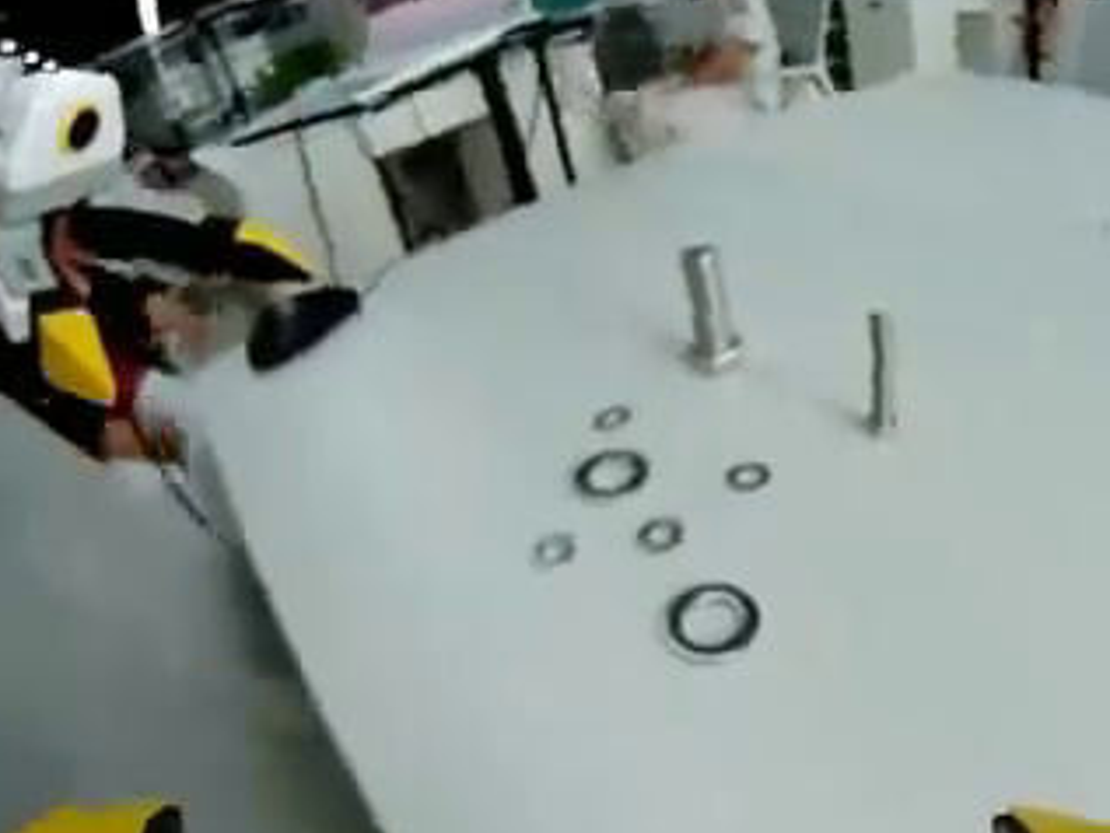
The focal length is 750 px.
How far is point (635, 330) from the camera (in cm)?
43.3
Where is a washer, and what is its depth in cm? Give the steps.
Pixel: (709, 621)
Edges: (667, 621), (758, 621)
Apparent size = 758 - 667 = 91 px
Real size ≈ 3.2 cm
Depth = focal length · real size / apparent size = 750 · 3.2 / 91 = 26.4 cm
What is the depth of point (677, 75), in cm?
201.8
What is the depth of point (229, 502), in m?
0.41
